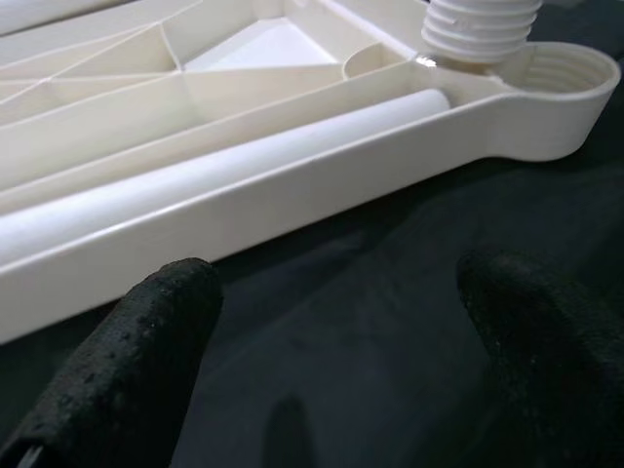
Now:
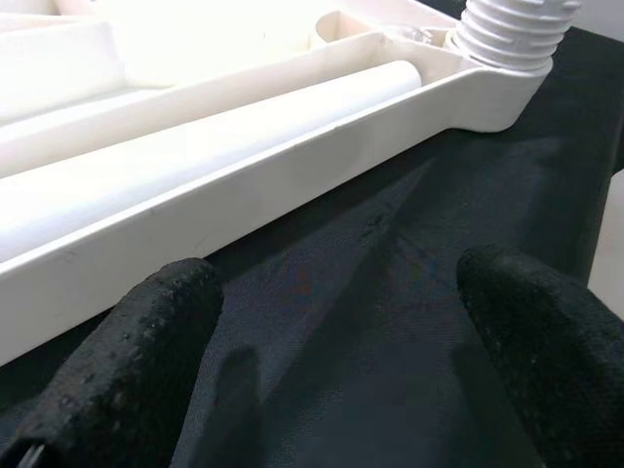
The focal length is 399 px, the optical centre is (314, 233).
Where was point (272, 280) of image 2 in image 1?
[248, 303]
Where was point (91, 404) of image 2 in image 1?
on the gripper
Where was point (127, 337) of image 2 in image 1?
on the gripper
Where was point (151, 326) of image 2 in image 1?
on the gripper
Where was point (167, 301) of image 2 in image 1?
on the gripper
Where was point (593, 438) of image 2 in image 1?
on the gripper
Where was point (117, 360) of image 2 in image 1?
on the gripper
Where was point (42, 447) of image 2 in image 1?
on the gripper
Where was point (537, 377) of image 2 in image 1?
on the gripper
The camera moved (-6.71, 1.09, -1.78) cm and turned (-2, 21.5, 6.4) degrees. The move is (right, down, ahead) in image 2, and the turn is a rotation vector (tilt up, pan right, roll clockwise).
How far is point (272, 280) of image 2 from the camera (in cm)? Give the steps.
Same point in image 1: (248, 303)
Lens distortion: small
Corrected for the turn = (248, 303) rotated by (2, -21.5, -6.4) degrees = (86, 315)
Parallax in x = 86 - 272 = -186 px
Pixels from centre = 86 - 314 = -228 px
Depth = (focal length * move right - pixels from centre * move ahead) / parallax = (399 * (-6.71) - (-228) * (-1.78)) / (-186) = (-2677.29 - 405.84) / (-186) = -3083.13 / (-186) = 16.6 cm
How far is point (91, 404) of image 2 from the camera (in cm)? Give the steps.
Same point in image 1: it moves with the camera, so can't triangulate
Depth: about 5.3 cm
